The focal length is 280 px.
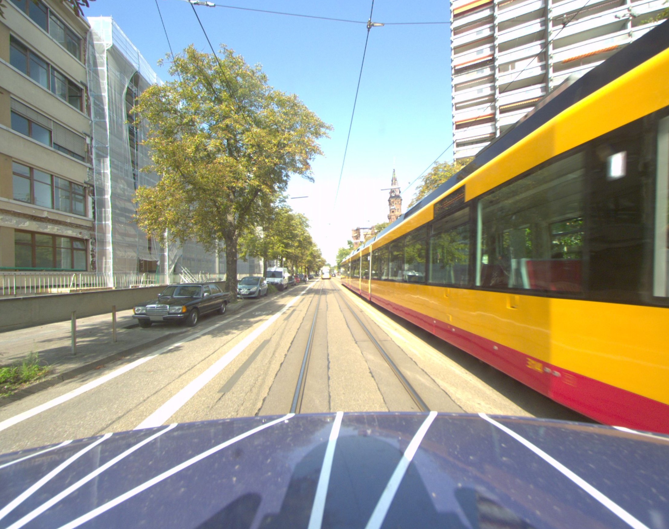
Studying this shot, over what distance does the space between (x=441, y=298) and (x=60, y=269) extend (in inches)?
1150

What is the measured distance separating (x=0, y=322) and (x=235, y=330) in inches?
253

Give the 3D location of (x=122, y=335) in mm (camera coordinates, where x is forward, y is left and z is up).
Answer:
(8219, 6222, -2104)

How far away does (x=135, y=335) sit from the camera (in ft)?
28.9

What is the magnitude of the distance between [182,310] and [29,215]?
55.8ft

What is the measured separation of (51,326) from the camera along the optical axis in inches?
374

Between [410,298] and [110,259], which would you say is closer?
[410,298]

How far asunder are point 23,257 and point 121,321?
66.1ft

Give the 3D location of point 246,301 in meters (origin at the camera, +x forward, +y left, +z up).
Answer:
(18.88, 5.95, -2.51)

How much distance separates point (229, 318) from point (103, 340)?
4.65 metres

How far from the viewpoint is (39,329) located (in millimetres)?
9127

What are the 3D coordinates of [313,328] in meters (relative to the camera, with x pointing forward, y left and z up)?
(8.53, 0.62, -2.01)

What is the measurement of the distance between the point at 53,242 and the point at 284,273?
1706 cm

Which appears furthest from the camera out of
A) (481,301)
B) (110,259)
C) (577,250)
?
(110,259)

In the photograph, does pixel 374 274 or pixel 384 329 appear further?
pixel 374 274

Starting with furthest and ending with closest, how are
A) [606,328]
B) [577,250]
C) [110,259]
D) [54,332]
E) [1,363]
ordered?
1. [110,259]
2. [54,332]
3. [1,363]
4. [577,250]
5. [606,328]

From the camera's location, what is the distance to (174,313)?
873 centimetres

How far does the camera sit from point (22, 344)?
23.9 ft

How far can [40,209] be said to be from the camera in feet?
60.5

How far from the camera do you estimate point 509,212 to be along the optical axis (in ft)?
11.3

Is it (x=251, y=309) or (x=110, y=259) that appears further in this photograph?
(x=110, y=259)

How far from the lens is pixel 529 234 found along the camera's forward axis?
6094 mm

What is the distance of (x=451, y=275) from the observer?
4.57m
